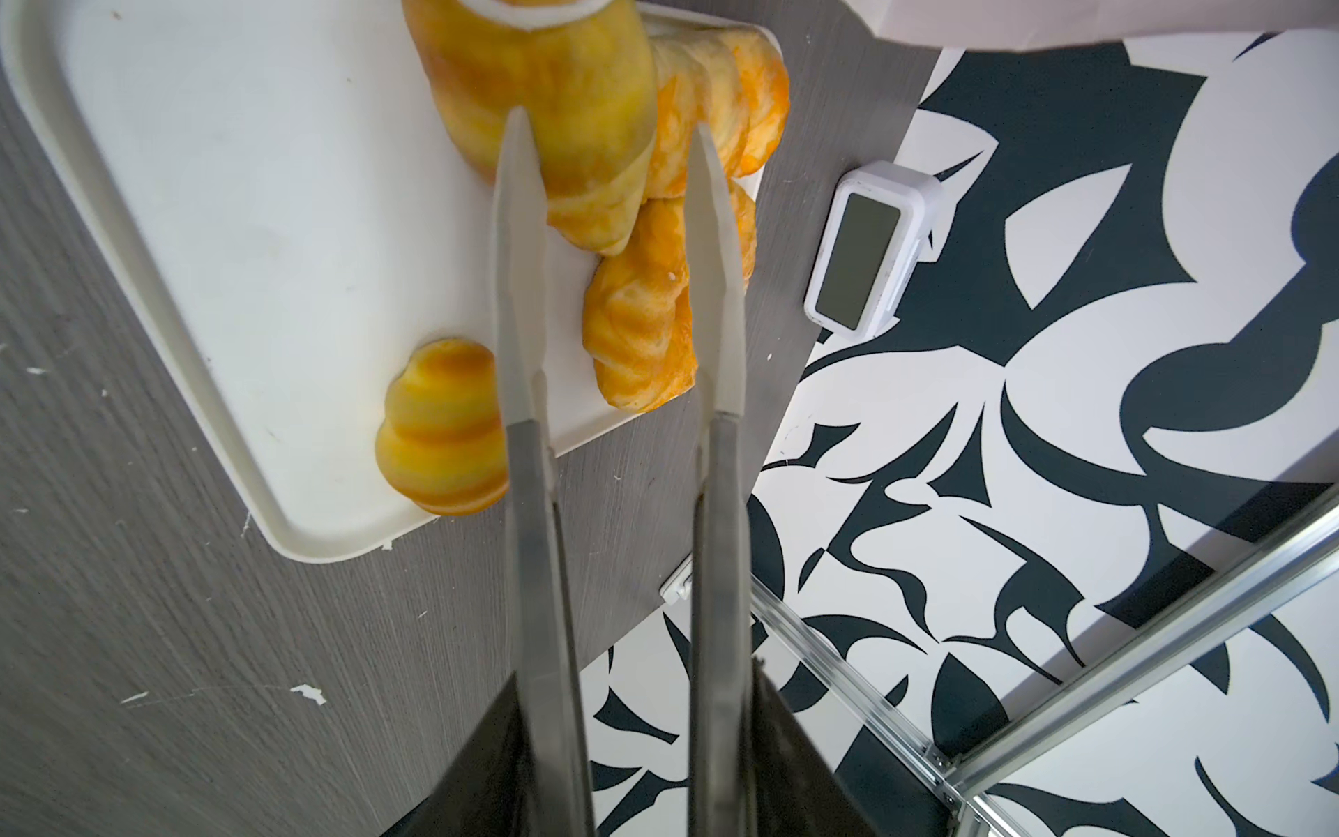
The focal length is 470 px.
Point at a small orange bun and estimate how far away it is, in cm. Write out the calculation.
Position in the image: (439, 437)
Endpoints: (432, 342), (445, 514)
Apparent size = √((445 - 432)² + (514 - 342)²) = 172 px
Real size ≈ 7.4 cm
Distance from the camera = focal length × real size / apparent size = 470 × 7.4 / 172 = 20.2 cm
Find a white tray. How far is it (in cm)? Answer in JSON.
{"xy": [276, 193], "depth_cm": 15.5}
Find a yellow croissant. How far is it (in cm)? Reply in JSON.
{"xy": [574, 71], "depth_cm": 12.3}
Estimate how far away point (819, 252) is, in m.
0.440
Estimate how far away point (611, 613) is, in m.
0.577
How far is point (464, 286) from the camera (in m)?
0.217
